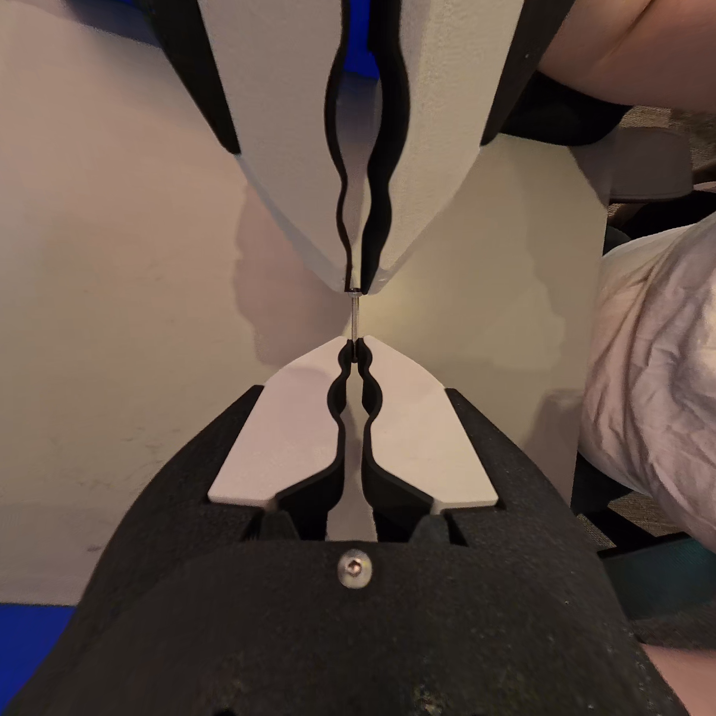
Camera distance of the spot at pixel x=438, y=369 (centimetres)? Roughly is fine.
27
Please compare the spot at pixel x=366, y=238 and the spot at pixel x=609, y=439 and say which is nearer to the camera.
spot at pixel x=366, y=238
Compare the depth of the spot at pixel x=227, y=313 and the spot at pixel x=462, y=663. Which is farther?
spot at pixel x=227, y=313
For this image, determine the depth of the spot at pixel x=192, y=506. Use centimetres. Roughly is fine.
6
What's the z-distance of the spot at pixel x=157, y=419 from the camera (centimetres)? Roughly is fine.
24
How far is the spot at pixel x=227, y=313 from the spot at pixel x=462, y=663 (centimetres)? Roughly is fine.
25
What's the straight distance from the spot at pixel x=157, y=419 over to the spot at pixel x=438, y=369 (centimetres)? Roughly is fine.
24
What's the distance between the spot at pixel x=192, y=506 and the spot at pixel x=366, y=238 (centimetres)? Roughly is fine.
9
